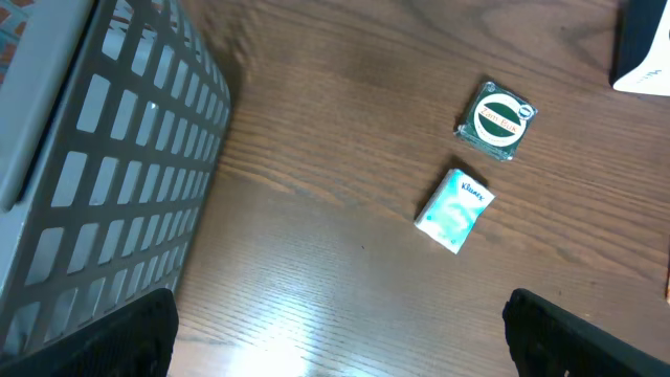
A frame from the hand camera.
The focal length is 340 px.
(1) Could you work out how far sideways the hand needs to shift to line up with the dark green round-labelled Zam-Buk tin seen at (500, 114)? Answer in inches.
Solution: 7 inches to the right
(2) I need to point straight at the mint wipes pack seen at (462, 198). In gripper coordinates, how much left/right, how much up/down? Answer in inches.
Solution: 5 inches to the right, 4 inches down
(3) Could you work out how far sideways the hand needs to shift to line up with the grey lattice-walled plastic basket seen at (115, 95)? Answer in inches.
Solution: 4 inches to the left
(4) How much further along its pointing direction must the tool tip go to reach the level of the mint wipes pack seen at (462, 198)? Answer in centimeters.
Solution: about 24 centimeters
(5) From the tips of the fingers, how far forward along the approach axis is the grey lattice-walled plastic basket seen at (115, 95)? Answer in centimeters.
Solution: about 10 centimeters
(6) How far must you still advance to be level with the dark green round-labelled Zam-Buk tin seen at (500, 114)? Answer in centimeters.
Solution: about 29 centimeters
